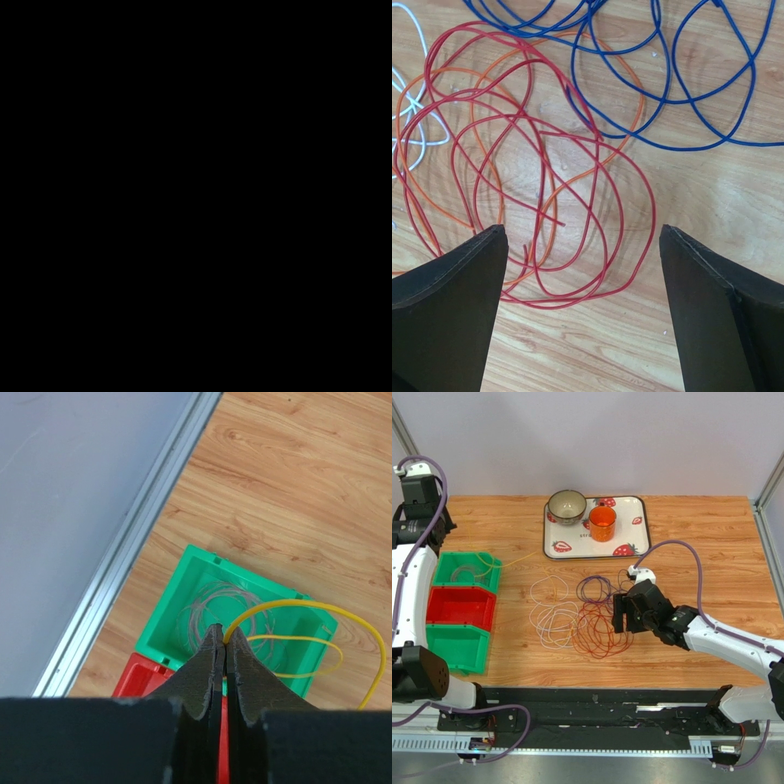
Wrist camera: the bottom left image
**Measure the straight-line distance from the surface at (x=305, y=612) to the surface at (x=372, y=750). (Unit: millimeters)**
Around 357 mm.

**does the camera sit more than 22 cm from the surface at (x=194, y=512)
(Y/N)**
Y.

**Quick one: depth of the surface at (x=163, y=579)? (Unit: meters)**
Around 0.443 m.

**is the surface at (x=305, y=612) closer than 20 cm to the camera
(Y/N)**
N.

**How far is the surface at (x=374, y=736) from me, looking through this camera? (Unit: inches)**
Around 1.2 in.

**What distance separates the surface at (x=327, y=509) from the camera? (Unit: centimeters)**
Around 42.7 cm.

